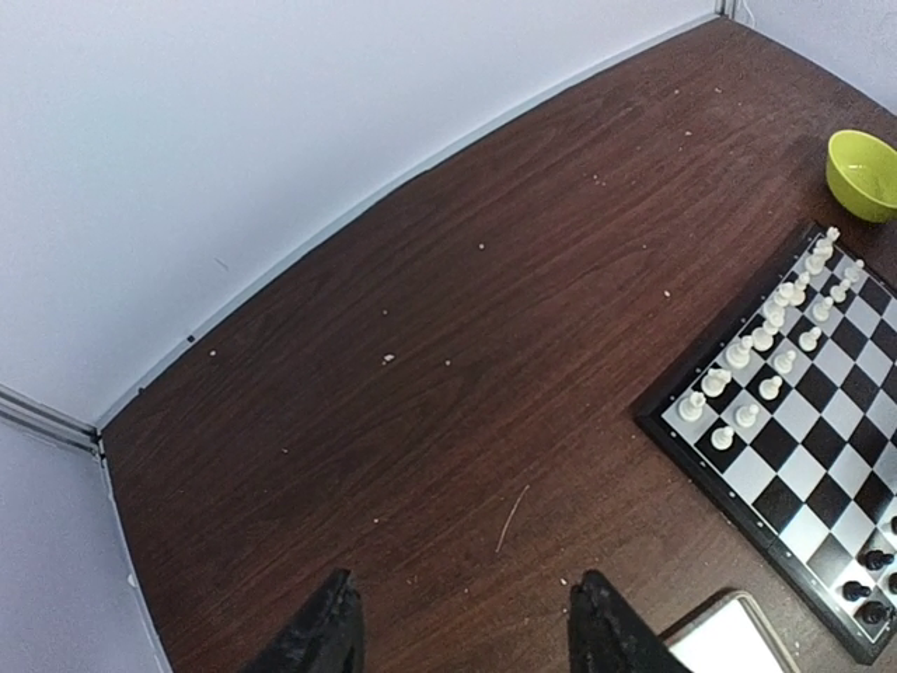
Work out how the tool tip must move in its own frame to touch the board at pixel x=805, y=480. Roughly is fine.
Right by 25cm / down by 12cm / forward by 15cm
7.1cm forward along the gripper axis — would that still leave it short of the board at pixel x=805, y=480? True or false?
True
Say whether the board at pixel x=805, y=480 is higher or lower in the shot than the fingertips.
Higher
